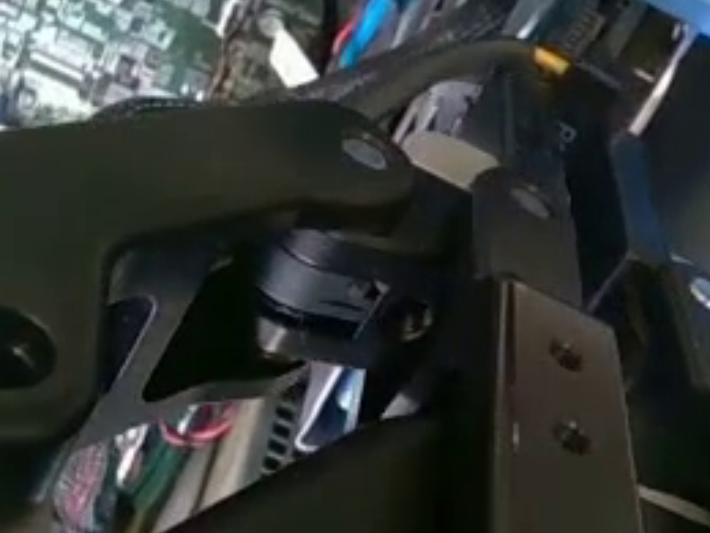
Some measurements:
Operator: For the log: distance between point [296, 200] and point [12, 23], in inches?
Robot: 9.2 inches
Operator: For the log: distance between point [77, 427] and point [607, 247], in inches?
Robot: 3.1 inches
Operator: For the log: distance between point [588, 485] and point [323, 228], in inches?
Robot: 1.5 inches
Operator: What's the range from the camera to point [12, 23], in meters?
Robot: 0.308 meters
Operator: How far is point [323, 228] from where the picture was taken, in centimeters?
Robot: 10.5 centimeters
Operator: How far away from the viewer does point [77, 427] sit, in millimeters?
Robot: 74 millimeters
